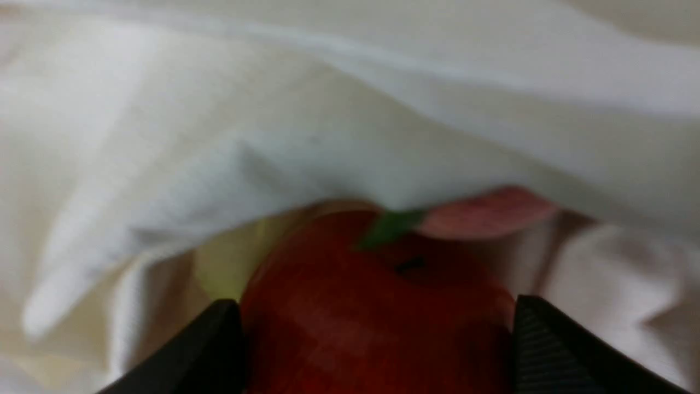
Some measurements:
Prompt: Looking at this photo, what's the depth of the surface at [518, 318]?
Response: About 11.3 cm from the camera.

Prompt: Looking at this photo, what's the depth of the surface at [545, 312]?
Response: About 11.4 cm from the camera.

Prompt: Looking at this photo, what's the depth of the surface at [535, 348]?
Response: About 10.1 cm from the camera.

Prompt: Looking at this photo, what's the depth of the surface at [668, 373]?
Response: About 13.2 cm from the camera.

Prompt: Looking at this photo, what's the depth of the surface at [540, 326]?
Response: About 10.4 cm from the camera.

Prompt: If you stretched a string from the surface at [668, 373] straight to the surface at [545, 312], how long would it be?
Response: About 4.9 cm apart.

